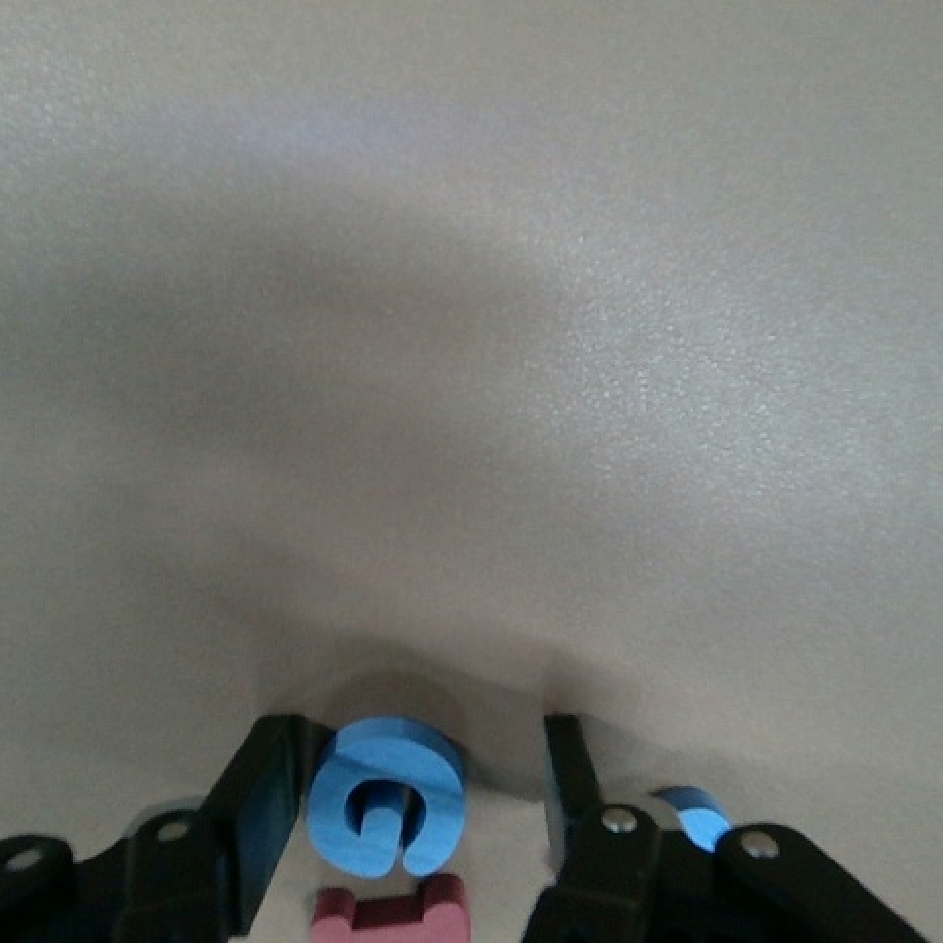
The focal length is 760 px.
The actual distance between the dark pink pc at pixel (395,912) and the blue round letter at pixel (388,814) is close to 25 mm.
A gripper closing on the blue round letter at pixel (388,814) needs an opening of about 31 mm.
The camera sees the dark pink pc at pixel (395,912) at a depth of 157 mm.
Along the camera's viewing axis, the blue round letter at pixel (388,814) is 149 mm out.
